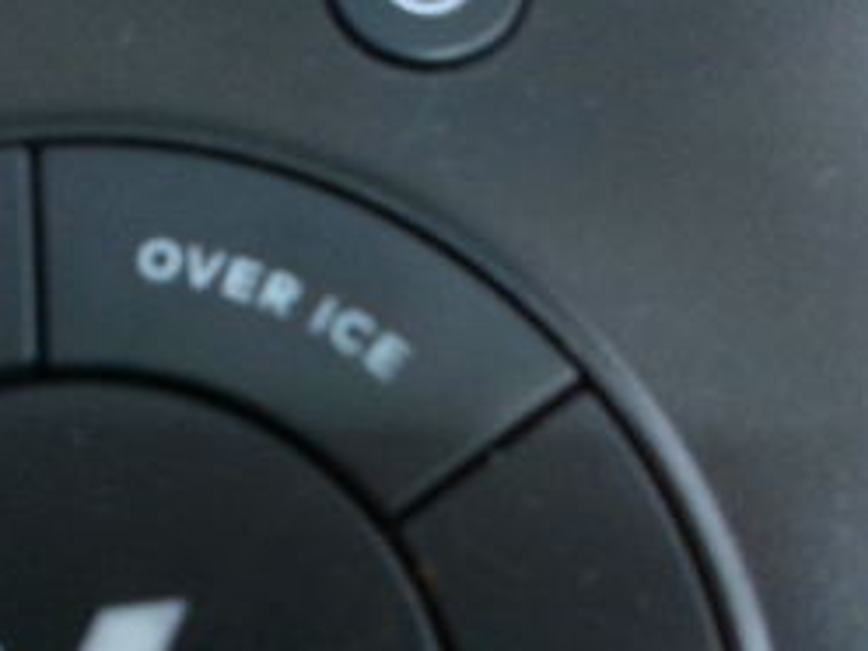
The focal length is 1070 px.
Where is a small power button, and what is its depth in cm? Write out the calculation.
Location: (428, 12)
Endpoints: (337, 10), (519, 10)
Size in the image = 519 − 337 = 182 px
Actual size ≈ 1.1 cm
Distance from the camera = focal length × actual size ÷ size in the image = 1070 × 1.1 ÷ 182 = 6.5 cm
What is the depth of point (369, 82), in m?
0.063
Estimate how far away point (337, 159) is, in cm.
6.1
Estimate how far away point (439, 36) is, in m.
0.063
